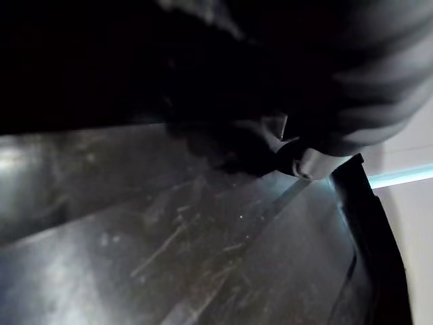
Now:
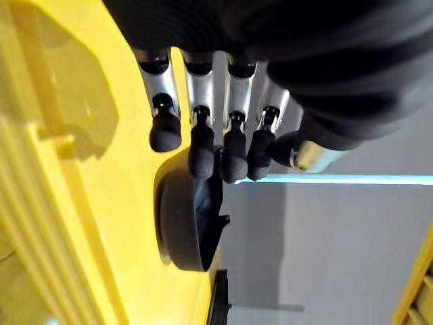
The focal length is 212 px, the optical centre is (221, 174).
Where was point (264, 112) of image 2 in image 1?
moved
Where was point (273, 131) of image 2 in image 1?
moved
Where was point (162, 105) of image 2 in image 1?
moved
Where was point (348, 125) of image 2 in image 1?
on the gripper
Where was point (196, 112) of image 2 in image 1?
moved
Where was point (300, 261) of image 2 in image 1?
out of view
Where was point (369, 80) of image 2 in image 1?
on the gripper
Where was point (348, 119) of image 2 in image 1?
on the gripper
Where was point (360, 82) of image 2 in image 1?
on the gripper
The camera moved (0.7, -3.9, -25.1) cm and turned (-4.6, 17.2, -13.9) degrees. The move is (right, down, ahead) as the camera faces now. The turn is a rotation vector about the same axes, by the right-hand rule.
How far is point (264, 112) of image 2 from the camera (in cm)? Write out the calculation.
In image 1: it moved, so can't triangulate
Depth ~ 13.2 cm
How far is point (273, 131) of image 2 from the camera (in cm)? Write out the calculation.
In image 1: it moved, so can't triangulate
Depth ~ 13.3 cm
